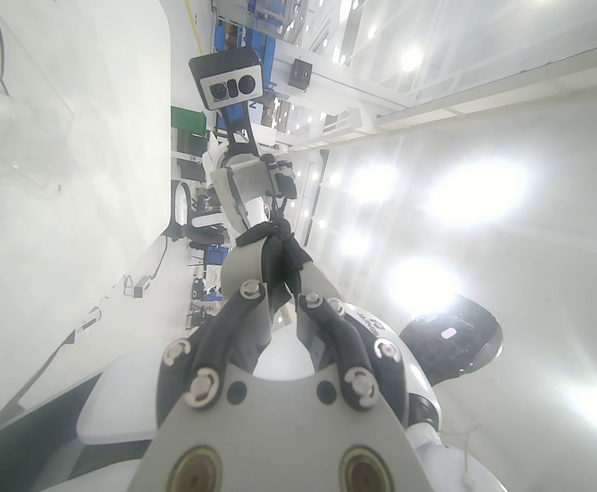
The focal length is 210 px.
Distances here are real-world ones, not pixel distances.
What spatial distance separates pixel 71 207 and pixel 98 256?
0.108 metres

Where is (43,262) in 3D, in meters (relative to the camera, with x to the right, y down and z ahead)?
(-0.299, 0.022, 0.255)

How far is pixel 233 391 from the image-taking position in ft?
0.204

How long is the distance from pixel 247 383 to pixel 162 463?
24 mm

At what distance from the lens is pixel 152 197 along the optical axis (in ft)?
1.908

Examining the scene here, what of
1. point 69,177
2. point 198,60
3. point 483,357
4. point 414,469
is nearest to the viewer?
point 414,469

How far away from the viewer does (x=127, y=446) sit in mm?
285

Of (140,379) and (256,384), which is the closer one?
(256,384)

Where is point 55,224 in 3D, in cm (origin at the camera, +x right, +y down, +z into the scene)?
(-29.8, -2.5, 26.8)

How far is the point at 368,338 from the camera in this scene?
0.077 m

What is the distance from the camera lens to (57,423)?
1.306 feet

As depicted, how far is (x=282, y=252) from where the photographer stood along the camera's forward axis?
13.0cm

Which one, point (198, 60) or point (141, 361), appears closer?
point (198, 60)

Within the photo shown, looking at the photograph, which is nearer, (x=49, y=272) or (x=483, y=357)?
(x=49, y=272)

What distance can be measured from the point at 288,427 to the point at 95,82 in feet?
1.592

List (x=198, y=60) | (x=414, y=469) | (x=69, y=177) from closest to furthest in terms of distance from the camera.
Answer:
(x=414, y=469), (x=198, y=60), (x=69, y=177)

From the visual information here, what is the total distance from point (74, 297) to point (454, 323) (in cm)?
77.9

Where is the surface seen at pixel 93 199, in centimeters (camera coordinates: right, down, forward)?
(-31.5, -7.4, 34.0)

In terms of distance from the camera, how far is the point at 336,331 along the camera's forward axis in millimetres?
75

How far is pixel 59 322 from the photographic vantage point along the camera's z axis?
289 mm

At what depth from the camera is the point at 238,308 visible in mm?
86

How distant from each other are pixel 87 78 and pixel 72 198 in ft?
0.563

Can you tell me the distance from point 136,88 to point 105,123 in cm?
14.8
